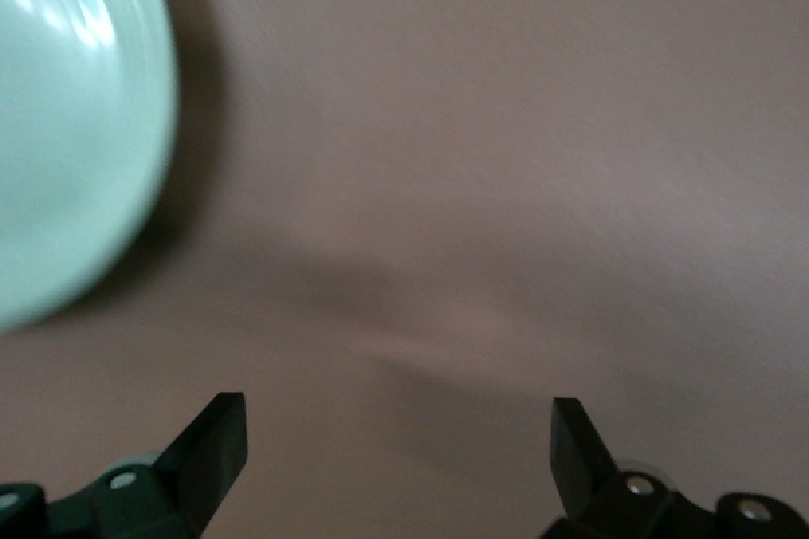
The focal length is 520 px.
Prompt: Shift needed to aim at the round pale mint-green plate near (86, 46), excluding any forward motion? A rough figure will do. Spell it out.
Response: twelve centimetres to the left, then thirteen centimetres up

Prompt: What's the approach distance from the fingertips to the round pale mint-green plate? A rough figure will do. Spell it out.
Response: four centimetres

